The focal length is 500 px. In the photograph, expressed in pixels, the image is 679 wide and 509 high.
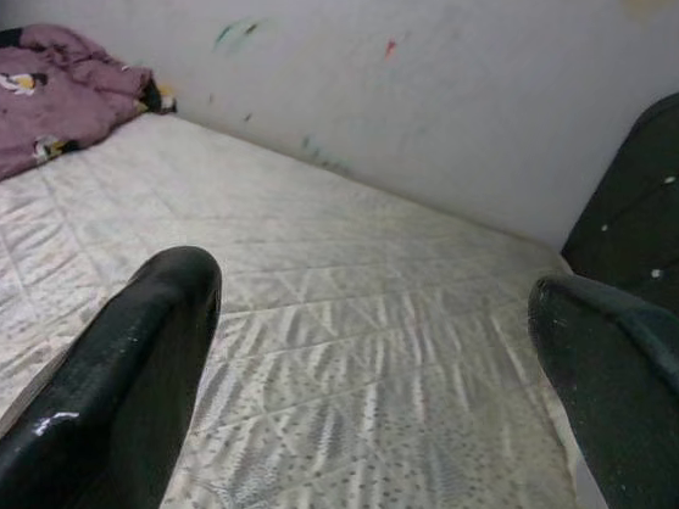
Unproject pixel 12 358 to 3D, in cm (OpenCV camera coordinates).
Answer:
(-36.3, 11.6, 55.4)

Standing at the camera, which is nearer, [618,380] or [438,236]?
[618,380]

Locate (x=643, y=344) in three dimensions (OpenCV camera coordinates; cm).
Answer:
(4.2, 1.2, 6.8)

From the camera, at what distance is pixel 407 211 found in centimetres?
139.2

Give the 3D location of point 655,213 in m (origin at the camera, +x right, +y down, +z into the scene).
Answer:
(0.725, -0.094, 1.122)

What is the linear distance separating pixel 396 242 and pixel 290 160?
0.453m

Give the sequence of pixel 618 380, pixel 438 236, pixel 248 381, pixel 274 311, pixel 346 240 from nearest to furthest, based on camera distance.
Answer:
pixel 618 380 → pixel 248 381 → pixel 274 311 → pixel 346 240 → pixel 438 236

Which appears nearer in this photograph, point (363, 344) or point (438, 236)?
point (363, 344)

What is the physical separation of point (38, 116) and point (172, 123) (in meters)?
0.370

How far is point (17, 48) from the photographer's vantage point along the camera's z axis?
51.69 inches

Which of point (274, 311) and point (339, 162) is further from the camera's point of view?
point (339, 162)

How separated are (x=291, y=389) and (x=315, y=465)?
117 mm

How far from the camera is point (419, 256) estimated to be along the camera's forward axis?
1156 millimetres

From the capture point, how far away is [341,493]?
53.8 centimetres

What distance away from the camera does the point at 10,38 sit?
1334 mm

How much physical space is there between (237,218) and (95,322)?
967 millimetres

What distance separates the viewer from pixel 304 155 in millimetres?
1482

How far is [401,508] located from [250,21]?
4.137ft

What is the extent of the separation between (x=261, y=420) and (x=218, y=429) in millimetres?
52

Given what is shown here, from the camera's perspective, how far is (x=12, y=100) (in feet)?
3.546

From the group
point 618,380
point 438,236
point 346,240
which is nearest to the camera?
point 618,380

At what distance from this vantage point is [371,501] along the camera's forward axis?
54.1cm

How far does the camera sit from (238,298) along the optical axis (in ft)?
2.570
